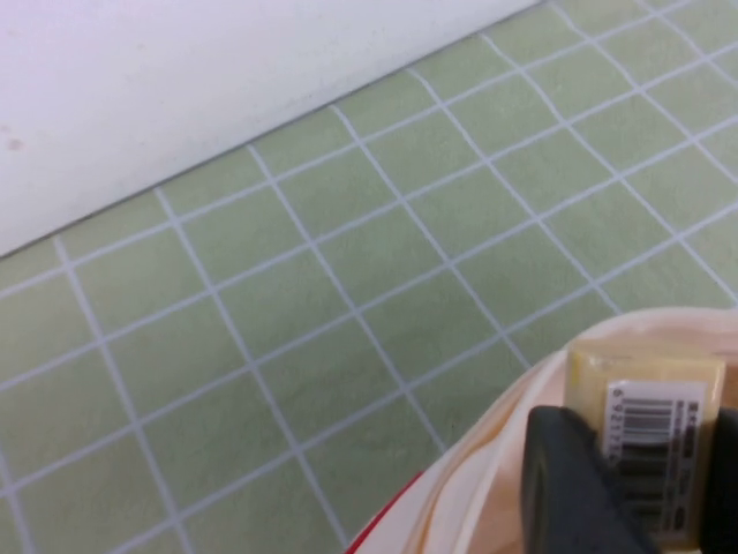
**What's the camera depth reading for point [443, 232]?**
39.2 cm

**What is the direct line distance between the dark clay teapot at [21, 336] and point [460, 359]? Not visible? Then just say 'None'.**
None

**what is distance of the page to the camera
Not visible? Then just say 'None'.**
None

**Report the point-to-point distance between the yellowish eraser at [646, 387] and point [263, 511]. Not visible? Then just say 'None'.**
25.2 cm

